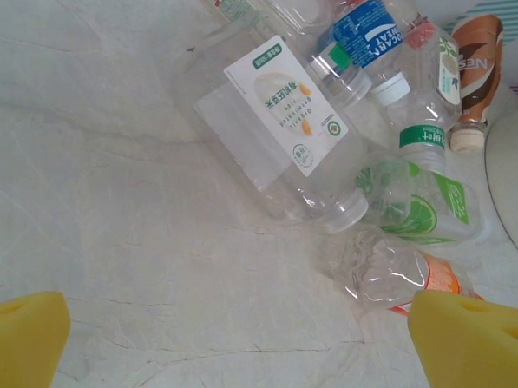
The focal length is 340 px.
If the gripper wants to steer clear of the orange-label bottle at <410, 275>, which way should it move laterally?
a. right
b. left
b. left
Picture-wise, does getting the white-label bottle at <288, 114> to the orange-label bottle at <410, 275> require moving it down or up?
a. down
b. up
a. down
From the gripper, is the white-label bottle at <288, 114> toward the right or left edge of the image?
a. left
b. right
b. right
